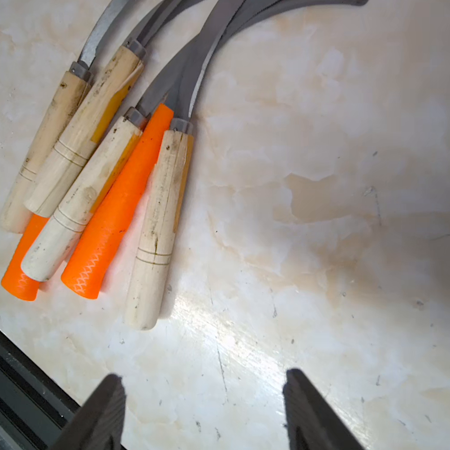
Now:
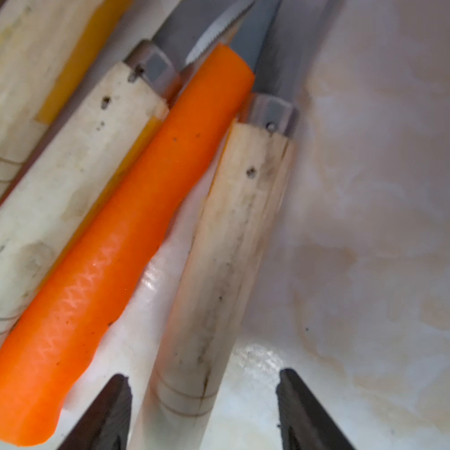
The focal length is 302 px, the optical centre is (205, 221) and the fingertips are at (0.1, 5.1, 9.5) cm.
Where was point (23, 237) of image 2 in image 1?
[84, 184]
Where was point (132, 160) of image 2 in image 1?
[127, 152]
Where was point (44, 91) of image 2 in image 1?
[93, 129]
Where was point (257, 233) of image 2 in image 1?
[174, 173]
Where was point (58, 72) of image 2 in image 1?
[98, 122]
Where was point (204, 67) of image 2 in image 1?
[154, 113]
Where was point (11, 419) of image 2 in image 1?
[81, 282]
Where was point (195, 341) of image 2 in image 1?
[149, 224]
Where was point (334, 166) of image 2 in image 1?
[218, 147]
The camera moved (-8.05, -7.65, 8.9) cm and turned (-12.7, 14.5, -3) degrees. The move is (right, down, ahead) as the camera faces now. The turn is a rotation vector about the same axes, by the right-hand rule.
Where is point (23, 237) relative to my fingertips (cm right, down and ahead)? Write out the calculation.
Match in image 1: (84, 184)
Lens distortion: small
Without the rotation = (84, 184) rotated by (12.7, -14.5, 3) degrees = (-24, 90)
Parallax in y = 90 - 237 = -147 px
Pixels from centre = 90 - 221 = -131 px
Depth = (focal length * move down - pixels from centre * move ahead) / parallax = (302 * (-7.65) - (-131) * 8.9) / (-147) = (-2310.3 - (-1165.9)) / (-147) = -1144.4 / (-147) = 7.8 cm
Right of the camera = (x - centre x) * depth / focal length = (23 - 205) * 7.8 / 302 = -4.7 cm
Down from the camera = (y - centre y) * depth / focal length = (237 - 221) * 7.8 / 302 = 0.4 cm
From the fingertips = (right, down, depth) - fingertips = (-4.7, 0.4, 7.8) - (0.1, 5.1, 9.5) = (-4.8, -4.7, -1.7) cm
Between the fingers? no
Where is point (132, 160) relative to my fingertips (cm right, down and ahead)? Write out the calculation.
Match in image 1: (127, 152)
Lens distortion: small
Without the rotation = (127, 152) rotated by (12.7, -14.5, 3) degrees = (33, 56)
Parallax in y = 56 - 160 = -104 px
Pixels from centre = 56 - 221 = -165 px
Depth = (focal length * move down - pixels from centre * move ahead) / parallax = (302 * (-7.65) - (-165) * 8.9) / (-104) = (-2310.3 - (-1468.5)) / (-104) = -841.8 / (-104) = 8.1 cm
Right of the camera = (x - centre x) * depth / focal length = (132 - 205) * 8.1 / 302 = -2.0 cm
Down from the camera = (y - centre y) * depth / focal length = (160 - 221) * 8.1 / 302 = -1.6 cm
From the fingertips = (right, down, depth) - fingertips = (-2.0, -1.6, 8.1) - (0.1, 5.1, 9.5) = (-2.1, -6.7, -1.4) cm
Between the fingers? no
